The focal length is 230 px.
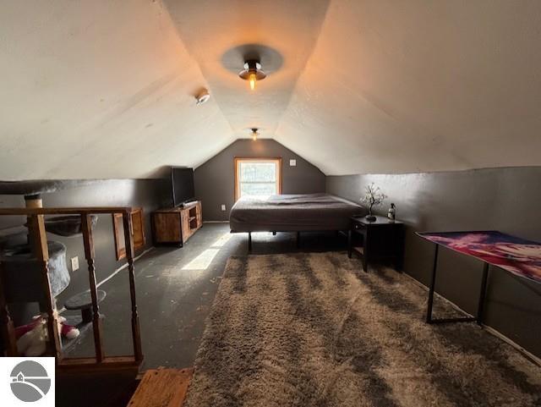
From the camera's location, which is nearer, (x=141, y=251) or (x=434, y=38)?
(x=434, y=38)

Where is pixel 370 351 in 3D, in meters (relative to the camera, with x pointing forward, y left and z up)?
(1.50, -0.65, -0.96)

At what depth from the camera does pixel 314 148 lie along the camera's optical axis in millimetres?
4074

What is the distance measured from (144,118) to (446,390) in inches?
110

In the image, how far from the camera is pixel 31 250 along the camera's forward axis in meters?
1.43

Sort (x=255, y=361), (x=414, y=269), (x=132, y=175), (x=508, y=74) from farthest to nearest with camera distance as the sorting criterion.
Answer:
(x=132, y=175) → (x=414, y=269) → (x=255, y=361) → (x=508, y=74)

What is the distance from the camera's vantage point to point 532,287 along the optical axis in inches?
56.6

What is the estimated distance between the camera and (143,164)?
304 cm

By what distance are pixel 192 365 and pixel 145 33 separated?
77.0 inches

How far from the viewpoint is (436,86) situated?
1305mm

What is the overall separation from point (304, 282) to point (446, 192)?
1583 millimetres

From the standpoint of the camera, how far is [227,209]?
5594mm

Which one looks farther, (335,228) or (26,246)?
(335,228)

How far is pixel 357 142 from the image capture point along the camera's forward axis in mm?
2713

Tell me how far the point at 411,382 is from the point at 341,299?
859 millimetres

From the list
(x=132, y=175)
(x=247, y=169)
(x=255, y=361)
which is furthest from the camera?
(x=247, y=169)

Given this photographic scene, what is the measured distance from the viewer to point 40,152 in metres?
1.53

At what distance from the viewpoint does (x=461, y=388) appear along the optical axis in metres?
1.24

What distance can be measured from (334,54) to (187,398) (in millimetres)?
2229

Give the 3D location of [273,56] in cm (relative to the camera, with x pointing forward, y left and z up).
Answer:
(175, -2, 111)

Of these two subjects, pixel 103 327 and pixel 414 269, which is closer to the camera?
pixel 103 327

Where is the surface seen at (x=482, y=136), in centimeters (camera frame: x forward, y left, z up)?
(145, -132, 42)

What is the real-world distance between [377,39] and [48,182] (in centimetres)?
257
